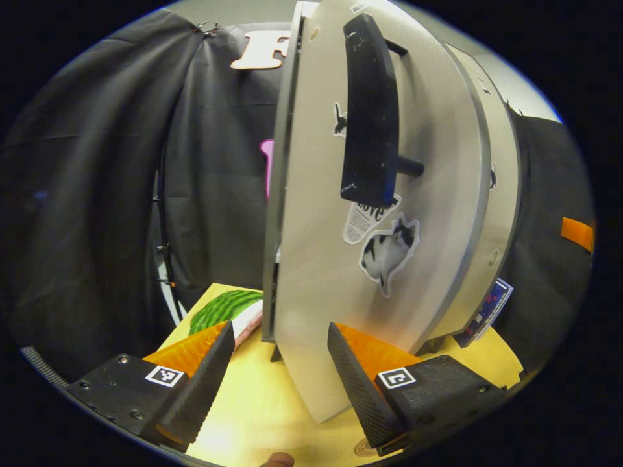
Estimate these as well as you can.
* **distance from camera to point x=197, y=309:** 22 inches
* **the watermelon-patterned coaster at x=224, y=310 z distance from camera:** 16 inches
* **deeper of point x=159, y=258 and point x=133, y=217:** Point x=159, y=258
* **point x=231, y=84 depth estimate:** 20 inches
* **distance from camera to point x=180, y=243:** 23 inches
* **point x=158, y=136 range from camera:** 17 inches
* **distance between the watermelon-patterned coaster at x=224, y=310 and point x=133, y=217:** 15 inches
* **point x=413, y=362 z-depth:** 3 inches
